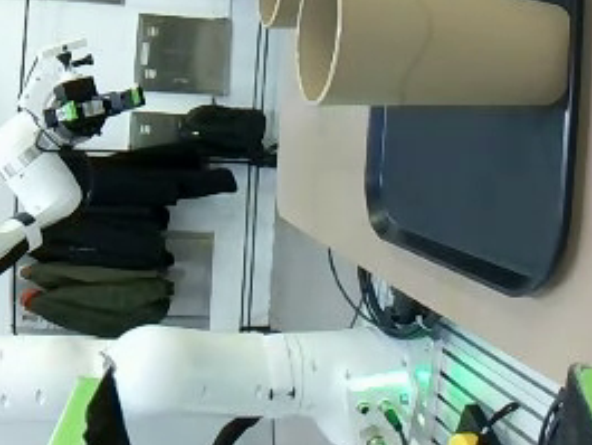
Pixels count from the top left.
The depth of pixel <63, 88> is 118.1 centimetres.
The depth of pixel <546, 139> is 50.2 centimetres.
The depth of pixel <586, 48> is 46.0 centimetres.
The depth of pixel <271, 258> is 438.0 centimetres.
